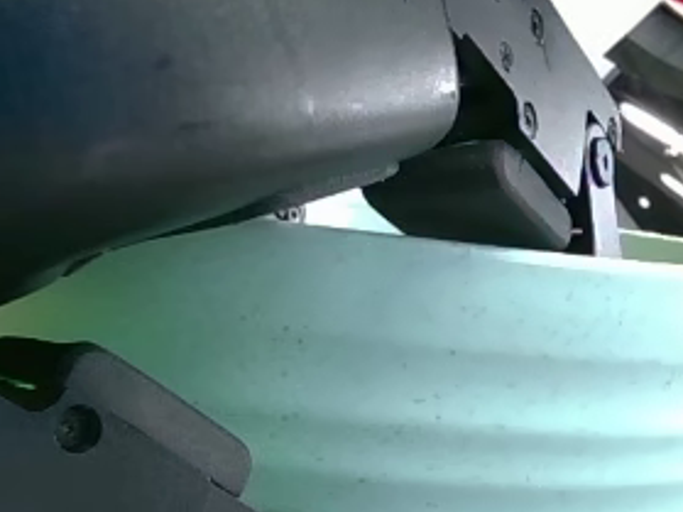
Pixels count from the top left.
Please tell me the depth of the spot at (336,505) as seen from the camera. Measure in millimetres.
Roughly 136 mm from the viewpoint.
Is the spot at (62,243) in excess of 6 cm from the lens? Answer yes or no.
yes
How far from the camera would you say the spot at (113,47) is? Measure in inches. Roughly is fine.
Roughly 3 in.
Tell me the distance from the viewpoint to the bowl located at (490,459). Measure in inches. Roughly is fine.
About 5 in.
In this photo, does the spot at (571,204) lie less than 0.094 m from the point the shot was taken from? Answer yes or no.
no
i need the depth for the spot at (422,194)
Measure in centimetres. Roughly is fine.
That's 14 cm.
